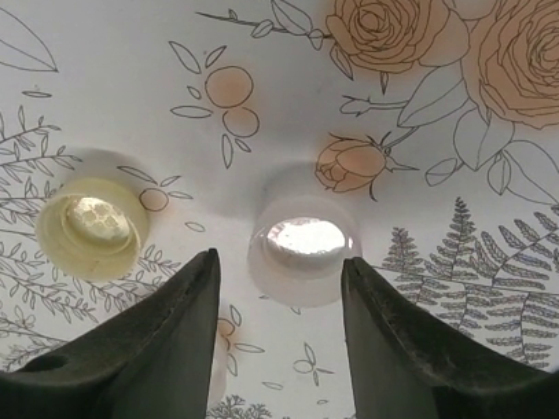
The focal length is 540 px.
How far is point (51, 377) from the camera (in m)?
0.065
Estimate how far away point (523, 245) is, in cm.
15.9
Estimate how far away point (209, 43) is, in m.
0.135
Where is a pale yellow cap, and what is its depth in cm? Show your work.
Pixel: (92, 225)
Endpoints: (42, 209), (141, 247)
Apparent size = sqrt((141 - 42)^2 + (247 - 209)^2) = 106 px
Physical size ≈ 3.0 cm
Distance = focal length * physical size / apparent size = 540 * 3.0 / 106 = 15.3 cm
